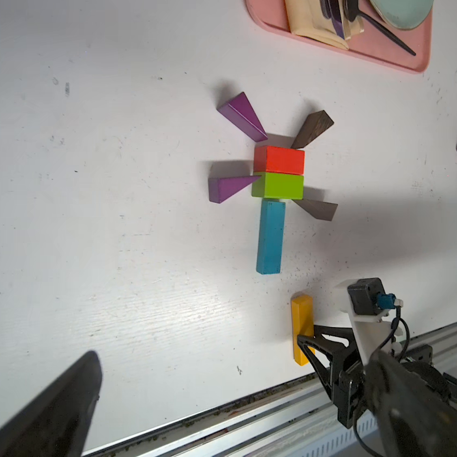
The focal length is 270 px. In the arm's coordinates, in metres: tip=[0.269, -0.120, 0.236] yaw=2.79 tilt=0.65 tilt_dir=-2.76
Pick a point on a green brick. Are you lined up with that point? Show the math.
Green brick: at (276, 185)
Going straight down, the gripper lands at: (129, 248)
Offset right in the image ≈ 0.167 m
Offset up in the image ≈ 0.064 m
Image right, in the arm's axes = (cos(yaw), sin(yaw)) = (cos(2.79), sin(2.79)) = (-0.939, 0.344)
Image up, in the arm's axes = (-sin(yaw), cos(yaw)) = (-0.344, -0.939)
Move = offset right * image right + offset up * image up = 0.167 * (-0.939, 0.344) + 0.064 * (-0.344, -0.939) = (-0.179, -0.003) m
New position = tip + move = (0.269, -0.120) + (-0.179, -0.003) = (0.090, -0.123) m
Length of the move = sqrt((-0.179)^2 + (-0.003)^2) = 0.179 m
Lined up (within 0.02 m)? 0.179 >= 0.02, so no
